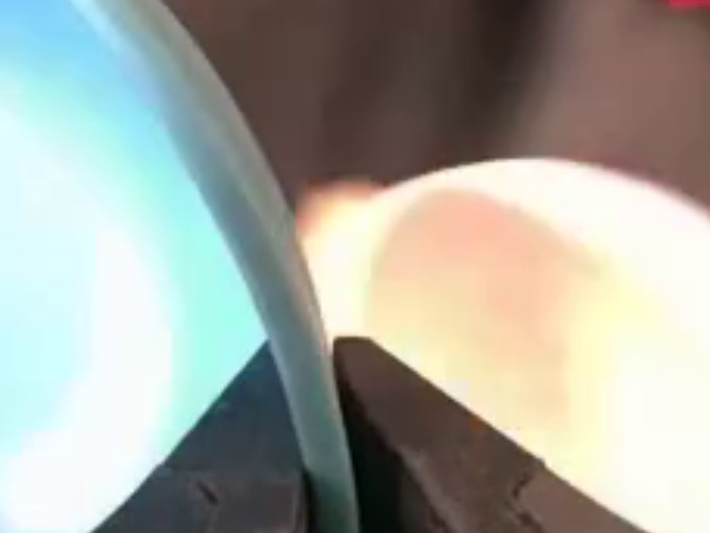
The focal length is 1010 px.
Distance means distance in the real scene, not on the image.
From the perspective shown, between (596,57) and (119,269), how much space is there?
48.1 centimetres

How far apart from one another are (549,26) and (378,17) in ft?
0.32

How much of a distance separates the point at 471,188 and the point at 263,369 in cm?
25.1

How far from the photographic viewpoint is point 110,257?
0.13 m

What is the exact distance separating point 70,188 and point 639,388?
286 millimetres

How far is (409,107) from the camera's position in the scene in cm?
51.4

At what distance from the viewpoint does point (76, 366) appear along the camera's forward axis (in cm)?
13.4

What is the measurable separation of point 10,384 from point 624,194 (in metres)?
0.25

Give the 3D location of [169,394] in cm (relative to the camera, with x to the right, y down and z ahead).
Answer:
(-2.4, 1.6, 12.8)

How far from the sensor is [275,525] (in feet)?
0.22

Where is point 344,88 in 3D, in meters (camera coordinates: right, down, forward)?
(-0.007, -0.091, 0.513)

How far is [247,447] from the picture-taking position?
7.8 centimetres

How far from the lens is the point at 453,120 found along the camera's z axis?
0.52m

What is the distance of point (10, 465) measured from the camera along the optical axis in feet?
0.45

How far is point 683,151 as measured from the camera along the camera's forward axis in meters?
0.53

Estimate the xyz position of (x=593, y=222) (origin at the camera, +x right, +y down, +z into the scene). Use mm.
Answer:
(78, -15, 352)

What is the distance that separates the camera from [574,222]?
0.35 metres
